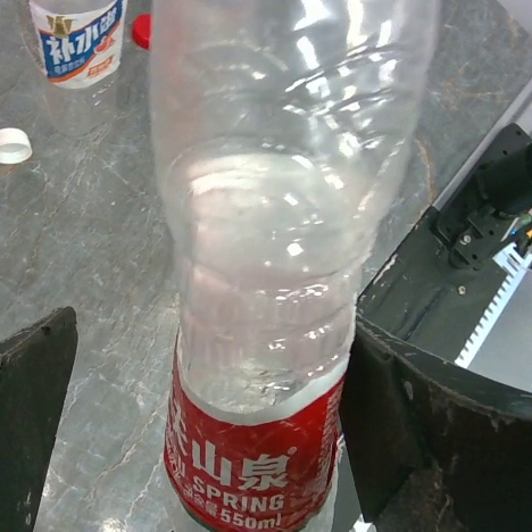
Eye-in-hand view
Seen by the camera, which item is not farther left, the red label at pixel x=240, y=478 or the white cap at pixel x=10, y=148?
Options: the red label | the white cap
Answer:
the red label
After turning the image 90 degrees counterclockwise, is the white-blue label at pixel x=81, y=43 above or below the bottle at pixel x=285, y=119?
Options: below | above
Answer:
below
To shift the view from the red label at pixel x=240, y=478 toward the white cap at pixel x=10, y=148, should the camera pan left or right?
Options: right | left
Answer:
left
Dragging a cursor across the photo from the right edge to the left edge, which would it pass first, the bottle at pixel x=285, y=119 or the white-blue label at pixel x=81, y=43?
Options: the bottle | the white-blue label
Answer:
the bottle
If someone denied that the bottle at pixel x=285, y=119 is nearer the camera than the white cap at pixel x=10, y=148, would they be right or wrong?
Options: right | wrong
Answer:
wrong
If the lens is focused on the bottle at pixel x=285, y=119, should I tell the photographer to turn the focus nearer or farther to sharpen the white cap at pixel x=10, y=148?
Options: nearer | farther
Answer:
farther
